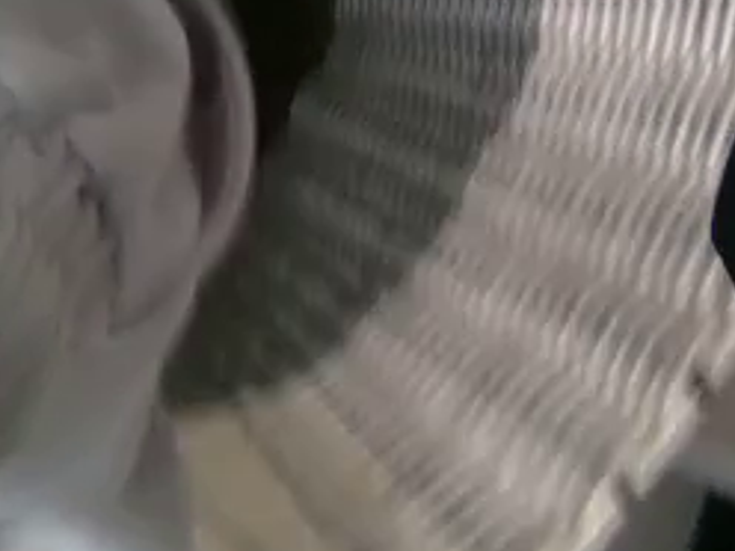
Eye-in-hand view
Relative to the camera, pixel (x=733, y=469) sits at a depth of 90.2cm.
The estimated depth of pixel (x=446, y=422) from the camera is 35.6cm.
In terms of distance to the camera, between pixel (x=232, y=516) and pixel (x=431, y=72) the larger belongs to pixel (x=431, y=72).
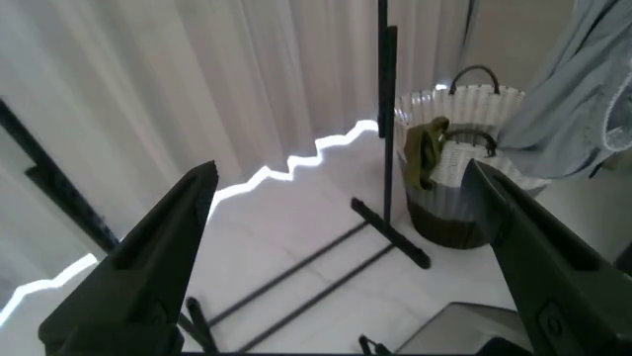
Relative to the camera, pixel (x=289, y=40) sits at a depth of 125.2cm.
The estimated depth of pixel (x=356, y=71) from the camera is 157.2cm.
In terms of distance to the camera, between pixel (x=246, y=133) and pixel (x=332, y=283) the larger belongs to pixel (x=246, y=133).
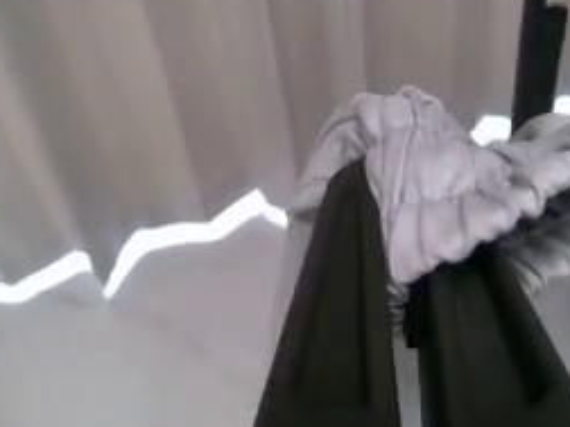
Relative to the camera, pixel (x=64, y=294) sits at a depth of 150.2cm.
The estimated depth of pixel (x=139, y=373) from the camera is 136.1cm.
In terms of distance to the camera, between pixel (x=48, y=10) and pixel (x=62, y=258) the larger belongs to pixel (x=62, y=258).
